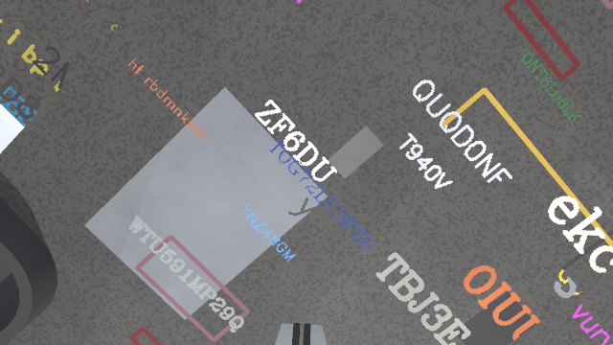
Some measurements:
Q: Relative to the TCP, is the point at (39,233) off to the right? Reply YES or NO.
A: NO
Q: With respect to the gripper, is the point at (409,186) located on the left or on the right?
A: right
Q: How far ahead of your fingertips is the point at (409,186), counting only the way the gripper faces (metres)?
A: 0.107 metres
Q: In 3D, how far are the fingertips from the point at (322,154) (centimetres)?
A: 11.0 centimetres
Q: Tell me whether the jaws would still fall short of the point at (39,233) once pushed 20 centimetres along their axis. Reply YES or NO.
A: NO
